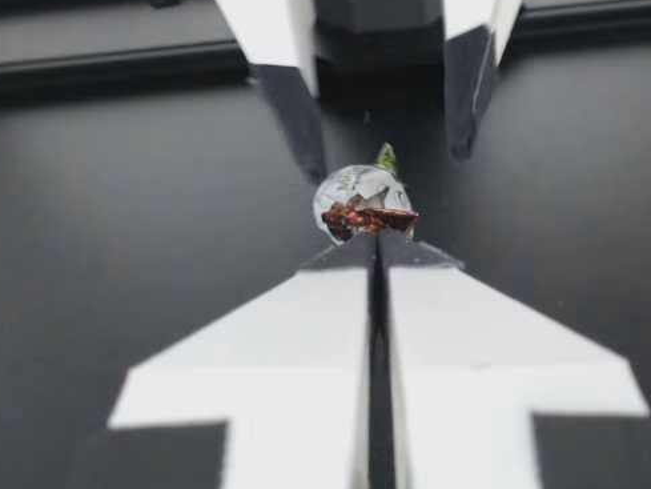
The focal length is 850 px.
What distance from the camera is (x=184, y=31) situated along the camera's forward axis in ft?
2.31

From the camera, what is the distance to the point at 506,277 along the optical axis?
434 mm

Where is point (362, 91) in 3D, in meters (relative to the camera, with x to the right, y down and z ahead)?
(0.026, -0.107, 0.592)

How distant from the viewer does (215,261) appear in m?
0.48

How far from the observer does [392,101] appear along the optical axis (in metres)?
0.57

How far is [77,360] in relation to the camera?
440 millimetres

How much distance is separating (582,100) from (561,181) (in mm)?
87

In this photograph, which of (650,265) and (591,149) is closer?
(650,265)

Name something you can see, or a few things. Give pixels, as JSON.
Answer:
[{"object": "red-brown twist", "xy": [366, 217]}]

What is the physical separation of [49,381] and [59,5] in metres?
0.46

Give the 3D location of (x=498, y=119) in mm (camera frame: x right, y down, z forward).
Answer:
(111, -81, 539)

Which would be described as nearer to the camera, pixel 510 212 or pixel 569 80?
pixel 510 212

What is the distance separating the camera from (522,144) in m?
0.52

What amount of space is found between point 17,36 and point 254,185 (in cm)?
34.0

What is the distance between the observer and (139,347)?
0.44 meters

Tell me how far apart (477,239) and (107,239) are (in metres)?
0.22

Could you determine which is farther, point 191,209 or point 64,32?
point 64,32

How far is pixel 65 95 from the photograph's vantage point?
651mm
